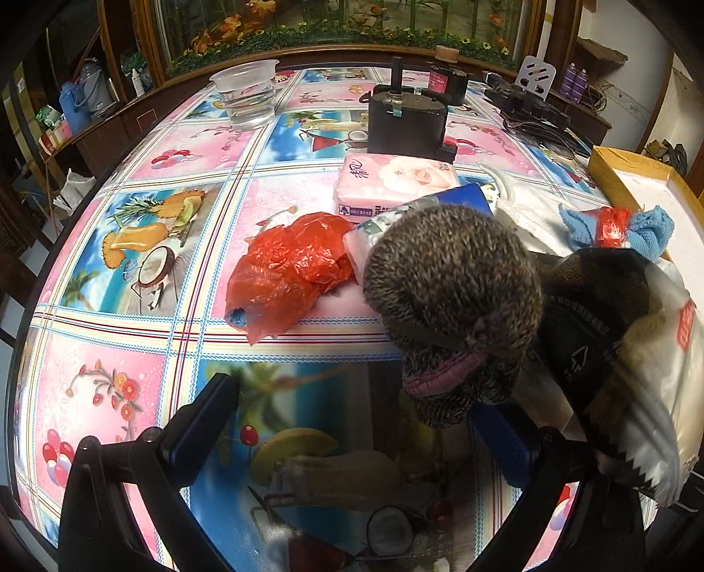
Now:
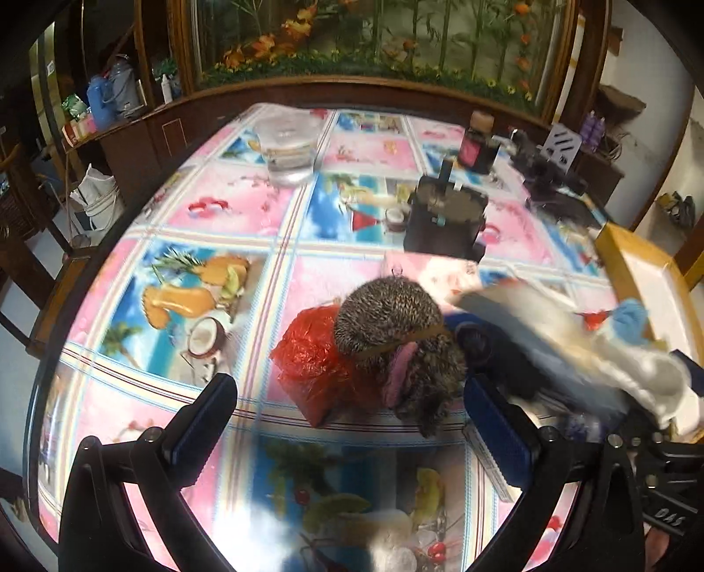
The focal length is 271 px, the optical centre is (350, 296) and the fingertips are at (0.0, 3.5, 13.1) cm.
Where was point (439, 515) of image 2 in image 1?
[437, 458]
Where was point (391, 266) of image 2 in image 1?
[350, 163]
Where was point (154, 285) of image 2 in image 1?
[114, 231]
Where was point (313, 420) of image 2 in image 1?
[261, 333]
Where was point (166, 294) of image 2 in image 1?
[123, 236]
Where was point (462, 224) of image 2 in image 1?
[420, 112]
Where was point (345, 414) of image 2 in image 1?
[298, 323]
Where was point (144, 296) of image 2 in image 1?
[103, 243]
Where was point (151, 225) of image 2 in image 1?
[116, 183]
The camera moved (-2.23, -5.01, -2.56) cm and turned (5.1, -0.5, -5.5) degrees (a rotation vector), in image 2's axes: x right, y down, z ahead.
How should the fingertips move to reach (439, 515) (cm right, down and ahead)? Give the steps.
In image 1: (437, 458)
Lens distortion: too large to triangulate
Depth ~ 11.6 cm
Right of the camera ~ 5.3 cm
Down from the camera ~ 13.1 cm
Offset = (right, down, depth) - fingertips = (5.3, 13.1, 11.6) - (0.0, 3.5, 13.1) = (5.3, 9.6, -1.5) cm
Between the fingers? no
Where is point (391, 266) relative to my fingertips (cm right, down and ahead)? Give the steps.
In image 1: (350, 163)
Lens distortion: too large to triangulate
Depth ~ 19.5 cm
Right of the camera = (x - centre x) * depth / focal length = (391 - 350) * 19.5 / 271 = 3.0 cm
Down from the camera = (y - centre y) * depth / focal length = (266 - 296) * 19.5 / 271 = -2.2 cm
Offset = (right, down, depth) - fingertips = (3.0, -2.2, 19.5) - (0.0, 3.5, 13.1) = (3.0, -5.7, 6.4) cm
Between the fingers? no
